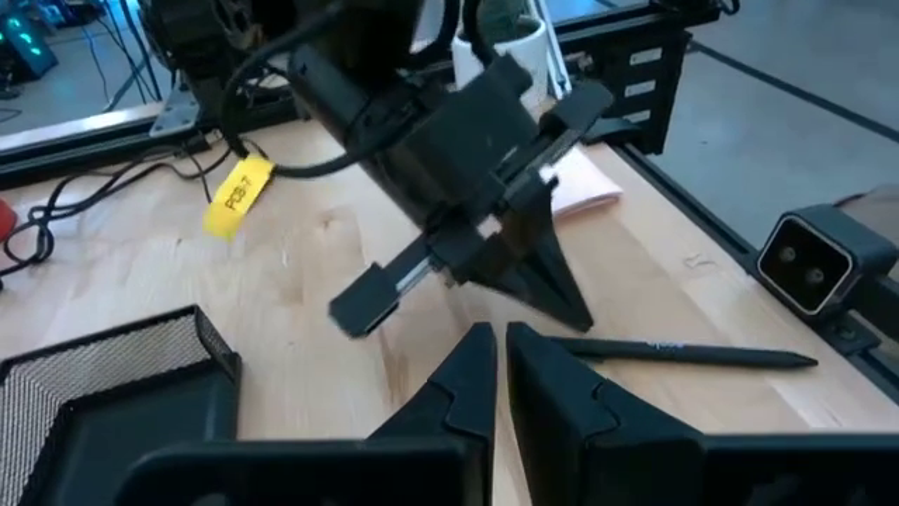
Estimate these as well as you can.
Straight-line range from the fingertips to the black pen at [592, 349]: 16.5 cm.
